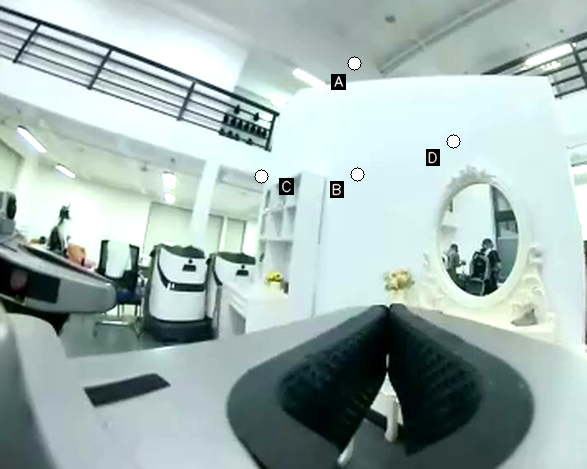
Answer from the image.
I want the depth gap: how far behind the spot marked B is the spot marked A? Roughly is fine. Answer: about 3.1 m
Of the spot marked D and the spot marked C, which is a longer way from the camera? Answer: the spot marked C
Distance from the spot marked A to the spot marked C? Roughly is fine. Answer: about 3.8 m
